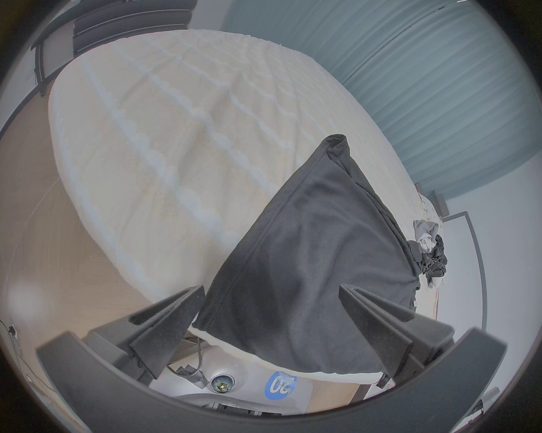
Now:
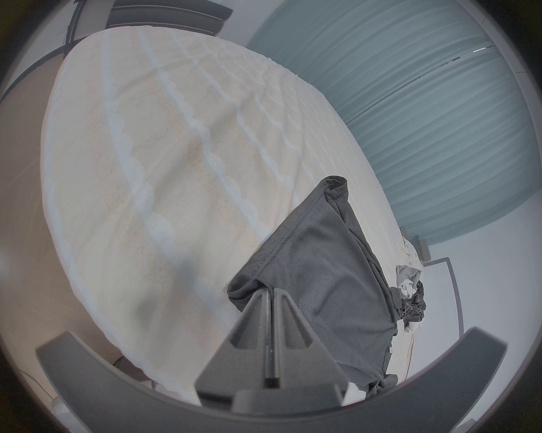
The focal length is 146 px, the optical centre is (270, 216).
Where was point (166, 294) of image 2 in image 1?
[202, 248]
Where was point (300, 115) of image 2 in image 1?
[291, 83]
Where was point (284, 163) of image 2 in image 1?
[283, 130]
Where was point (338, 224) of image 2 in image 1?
[344, 178]
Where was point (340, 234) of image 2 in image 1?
[347, 188]
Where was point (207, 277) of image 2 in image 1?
[232, 230]
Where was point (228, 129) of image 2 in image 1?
[226, 110]
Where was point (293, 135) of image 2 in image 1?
[287, 103]
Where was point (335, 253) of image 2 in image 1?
[344, 204]
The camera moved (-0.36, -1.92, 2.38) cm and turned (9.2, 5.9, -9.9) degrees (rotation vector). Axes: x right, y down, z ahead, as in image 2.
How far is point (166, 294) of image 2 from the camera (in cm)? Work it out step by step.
Same point in image 1: (202, 248)
Lens distortion: too large to triangulate
Depth by eye ≈ 7.7 cm
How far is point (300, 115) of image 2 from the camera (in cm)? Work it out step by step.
Same point in image 1: (291, 83)
Lens distortion: too large to triangulate
Depth by eye ≈ 32.8 cm
